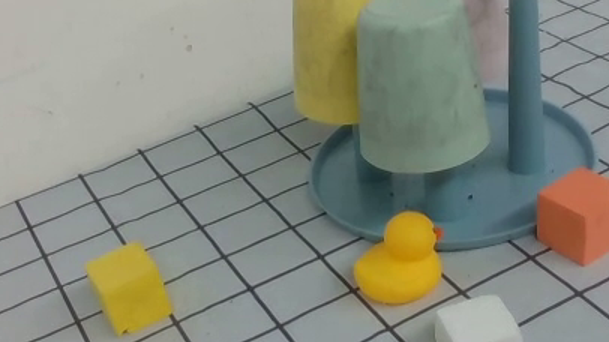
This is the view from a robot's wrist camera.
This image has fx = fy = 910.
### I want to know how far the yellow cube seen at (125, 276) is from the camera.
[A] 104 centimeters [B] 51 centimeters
B

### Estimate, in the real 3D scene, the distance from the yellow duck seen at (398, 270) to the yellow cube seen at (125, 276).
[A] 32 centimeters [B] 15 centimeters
B

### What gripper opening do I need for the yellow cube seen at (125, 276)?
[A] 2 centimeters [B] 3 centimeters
B

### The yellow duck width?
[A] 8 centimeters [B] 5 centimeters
B

